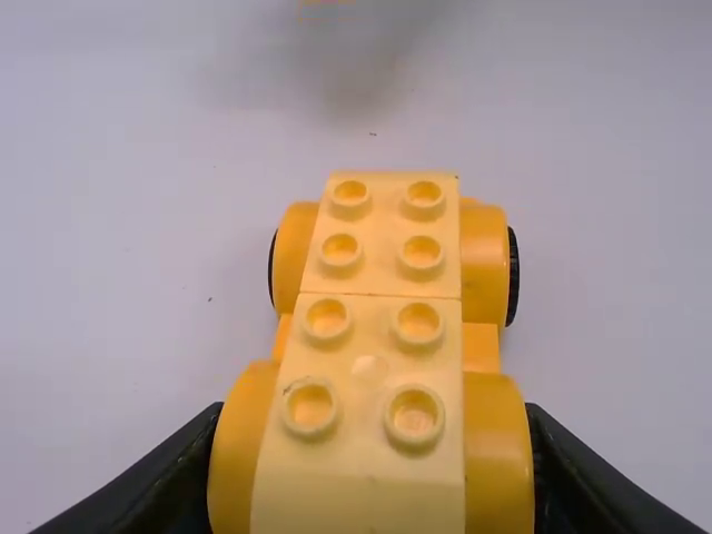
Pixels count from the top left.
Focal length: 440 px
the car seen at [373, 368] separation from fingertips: 2.7 cm
